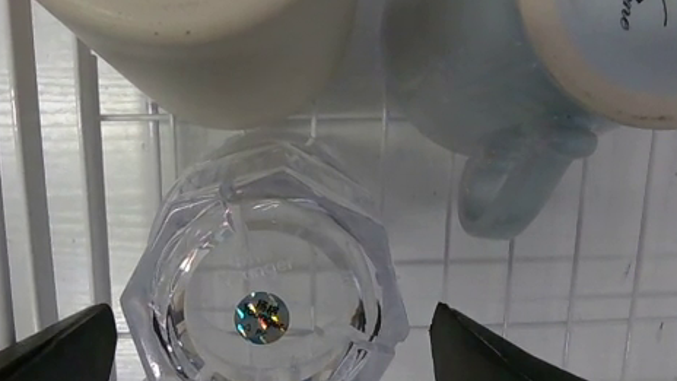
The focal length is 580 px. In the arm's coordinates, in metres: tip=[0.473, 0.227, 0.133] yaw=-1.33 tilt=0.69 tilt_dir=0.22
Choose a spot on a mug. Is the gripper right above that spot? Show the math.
Mug: at (546, 27)
Spot straight below the gripper: (269, 322)
Gap right in the picture ≈ 0.056 m
Gap up in the picture ≈ 0.070 m
Picture right, in the arm's axes = (cos(yaw), sin(yaw)) = (cos(-1.33), sin(-1.33)) = (0.238, -0.971)
Picture up, in the arm's axes = (-sin(yaw), cos(yaw)) = (0.971, 0.238)
Move = gap right × picture right + gap up × picture up = 0.056 × (0.238, -0.971) + 0.070 × (0.971, 0.238) = (0.081, -0.038) m
Goal = tip + move = (0.473, 0.227) + (0.081, -0.038) = (0.554, 0.189) m
Length of the move = √(0.081² + (-0.038)²) = 0.089 m
Lined up (within 0.02 m)? 0.089 ≥ 0.02, so no
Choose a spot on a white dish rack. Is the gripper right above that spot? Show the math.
White dish rack: at (620, 286)
Spot straight below the gripper: (269, 322)
Gap right in the picture ≈ 0.166 m
Gap up in the picture ≈ -0.021 m (measured parallel to the ground, though from here the point appears above the landing spot)
Picture right, in the arm's axes = (cos(yaw), sin(yaw)) = (cos(-1.33), sin(-1.33)) = (0.238, -0.971)
Picture up, in the arm's axes = (-sin(yaw), cos(yaw)) = (0.971, 0.238)
Move = gap right × picture right + gap up × picture up = 0.166 × (0.238, -0.971) + (-0.021) × (0.971, 0.238) = (0.019, -0.166) m
Goal = tip + move = (0.473, 0.227) + (0.019, -0.166) = (0.492, 0.061) m
Length of the move = √(0.019² + (-0.166)²) = 0.167 m
Lined up (within 0.02 m)? 0.167 ≥ 0.02, so no
